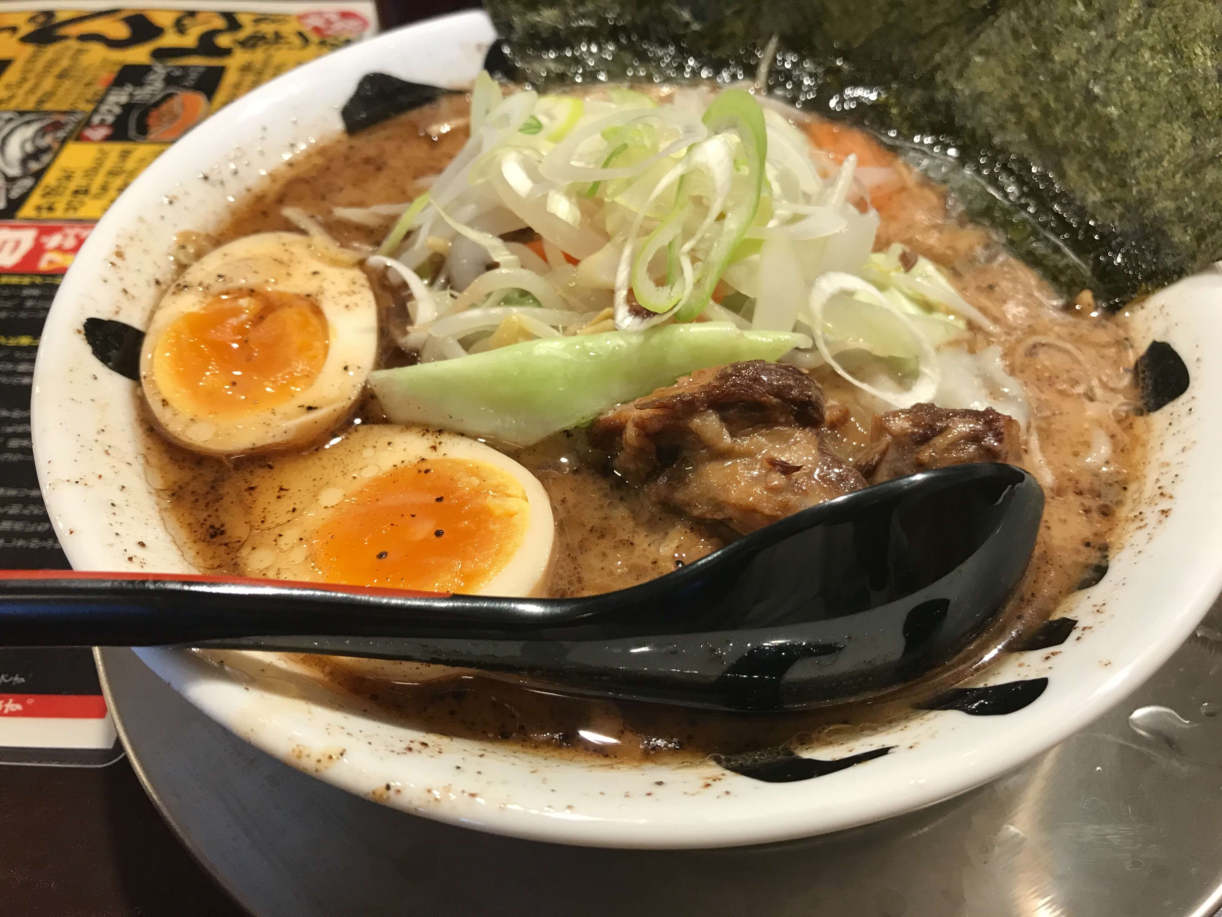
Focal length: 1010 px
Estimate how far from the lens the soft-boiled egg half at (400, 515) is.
Approximately 17.1 cm.
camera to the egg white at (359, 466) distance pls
Approximately 18.3 cm.
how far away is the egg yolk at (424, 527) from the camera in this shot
Approximately 16.8 cm.
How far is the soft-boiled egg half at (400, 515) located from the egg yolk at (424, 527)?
Approximately 0.6 cm.
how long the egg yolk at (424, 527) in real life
Approximately 3.7 cm.
